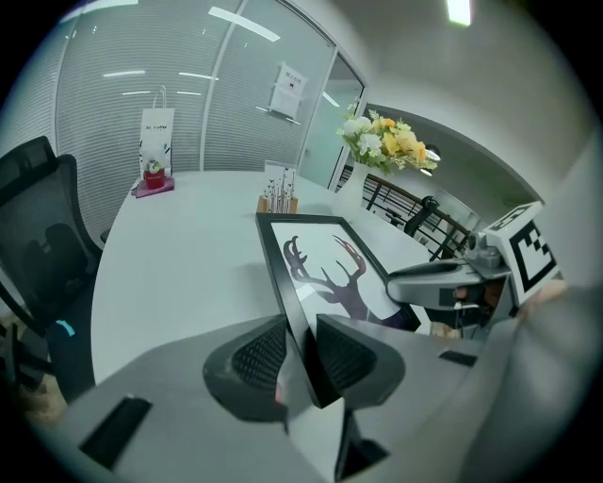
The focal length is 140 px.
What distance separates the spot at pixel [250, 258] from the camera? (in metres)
0.237 metres

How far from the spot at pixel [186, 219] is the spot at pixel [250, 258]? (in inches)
7.6 inches

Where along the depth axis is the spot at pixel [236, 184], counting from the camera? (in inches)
21.2 inches

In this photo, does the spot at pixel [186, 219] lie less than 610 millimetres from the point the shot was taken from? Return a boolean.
true

